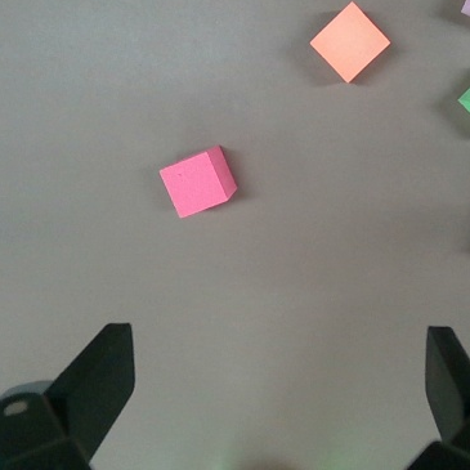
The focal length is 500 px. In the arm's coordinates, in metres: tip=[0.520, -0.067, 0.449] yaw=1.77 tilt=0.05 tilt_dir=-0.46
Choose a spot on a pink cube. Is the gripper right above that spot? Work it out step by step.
Pink cube: pixel (198, 180)
Where the gripper would land: (314, 169)
Offset right in the image ≈ -0.128 m
Offset up in the image ≈ -0.003 m
Image right, in the arm's axes = (cos(yaw), sin(yaw)) = (cos(1.77), sin(1.77)) = (-0.198, 0.980)
Image up, in the arm's axes = (-sin(yaw), cos(yaw)) = (-0.980, -0.198)
Move = offset right × image right + offset up × image up = -0.128 × (-0.198, 0.980) + (-0.003) × (-0.980, -0.198) = (0.028, -0.125) m
Goal = tip + move = (0.520, -0.067) + (0.028, -0.125) = (0.548, -0.192) m
Length of the move = √(0.028² + (-0.125)²) = 0.128 m
Lined up (within 0.02 m)? 0.128 ≥ 0.02, so no
